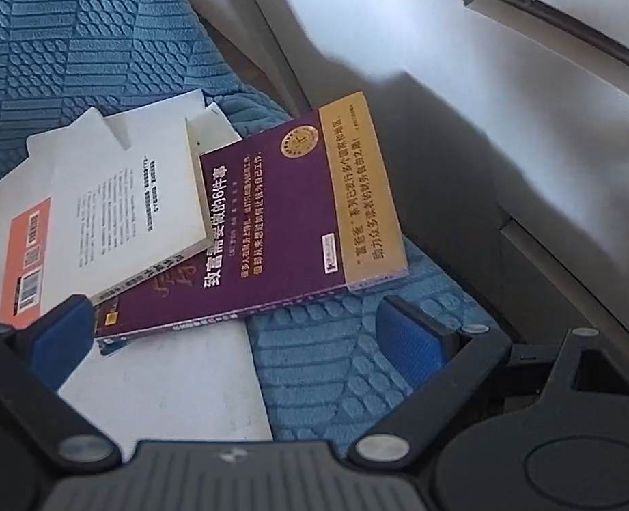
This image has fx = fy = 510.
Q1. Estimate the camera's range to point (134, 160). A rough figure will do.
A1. About 40 centimeters

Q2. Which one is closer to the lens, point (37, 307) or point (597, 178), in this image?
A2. Point (597, 178)

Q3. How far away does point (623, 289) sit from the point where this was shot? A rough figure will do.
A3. About 29 centimeters

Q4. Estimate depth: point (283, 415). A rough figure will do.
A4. About 27 centimeters

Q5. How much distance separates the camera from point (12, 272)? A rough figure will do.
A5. About 39 centimeters

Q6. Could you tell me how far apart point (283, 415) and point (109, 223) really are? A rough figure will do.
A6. About 21 centimeters

